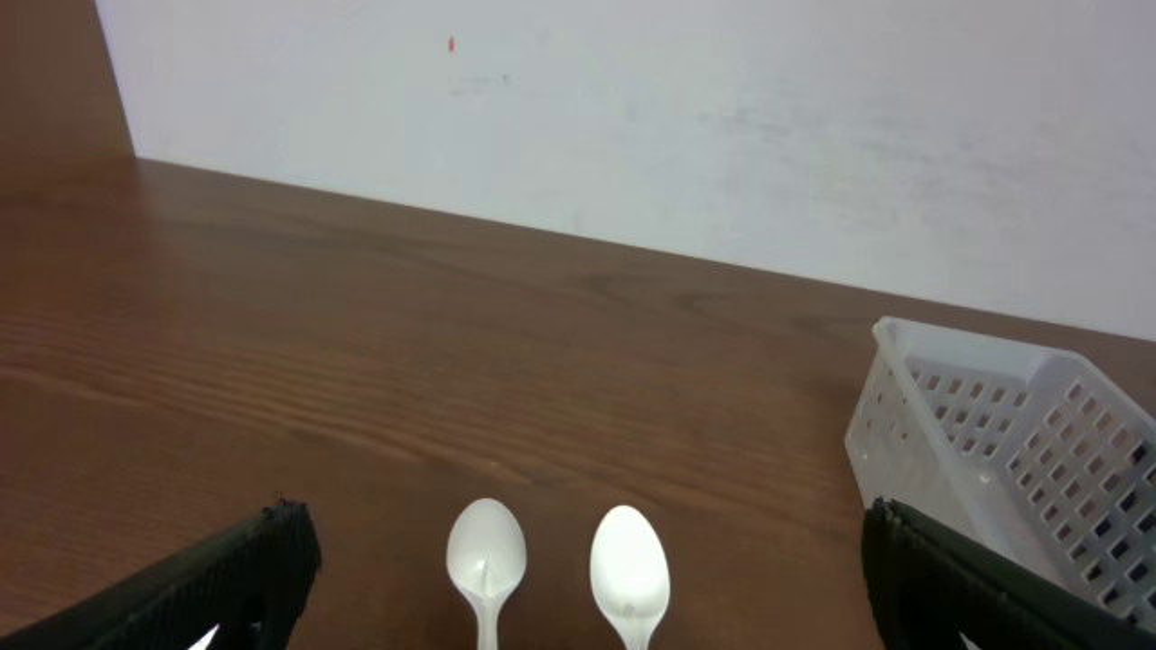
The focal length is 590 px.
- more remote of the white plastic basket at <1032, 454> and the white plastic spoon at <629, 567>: The white plastic basket.
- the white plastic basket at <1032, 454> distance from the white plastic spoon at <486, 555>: 33.8 cm.
